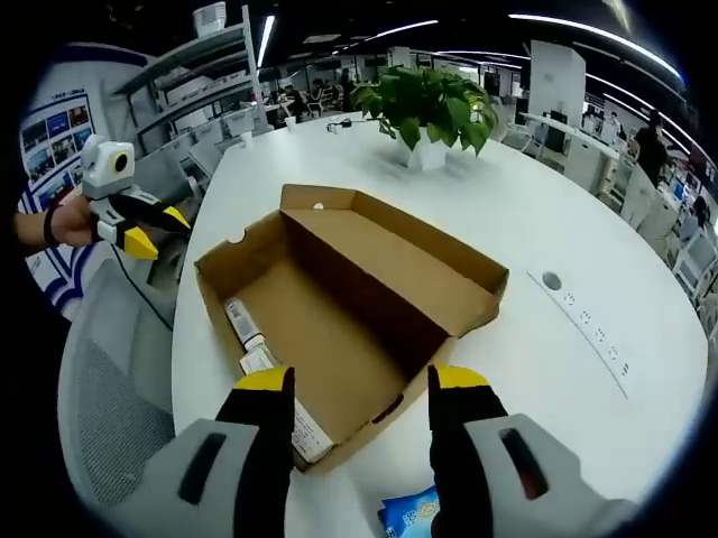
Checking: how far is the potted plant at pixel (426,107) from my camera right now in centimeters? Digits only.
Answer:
42.5
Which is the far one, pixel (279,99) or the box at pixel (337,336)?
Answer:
pixel (279,99)
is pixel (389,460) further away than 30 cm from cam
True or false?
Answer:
false
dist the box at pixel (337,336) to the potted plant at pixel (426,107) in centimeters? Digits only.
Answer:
49.5
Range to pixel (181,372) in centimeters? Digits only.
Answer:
24.0
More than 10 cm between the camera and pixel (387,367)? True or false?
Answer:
true
